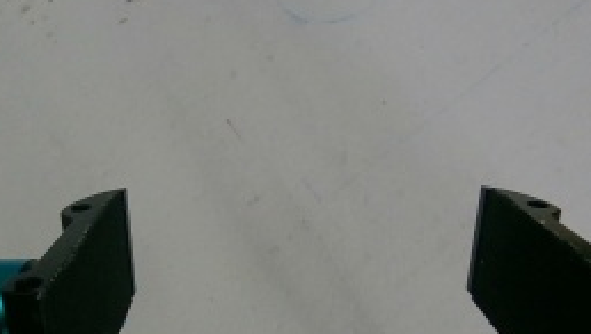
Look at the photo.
Query: Kindly provide the distance between pixel (x=134, y=211) and the white table cover located at (x=314, y=122).
Result: Roughly 10.7cm in a straight line.
Query: Distance, pixel (x=578, y=193) to pixel (x=468, y=296)?
Result: 8.1cm or so.
Query: What's the distance from my viewpoint to the white table cover located at (x=314, y=122)?
Result: The white table cover located at (x=314, y=122) sits about 27.2cm away.
Query: Can you tell how far pixel (x=117, y=14) is from the camera?
Result: About 27.8cm from the camera.
Query: what depth is pixel (x=134, y=211) at
Result: That's 25.2cm.
Query: Tell me if pixel (x=376, y=10) is nearer to the camera than 40cm. (yes/no)
Result: yes
Query: Depth reading at pixel (x=21, y=85)?
Result: Its depth is about 26.3cm.
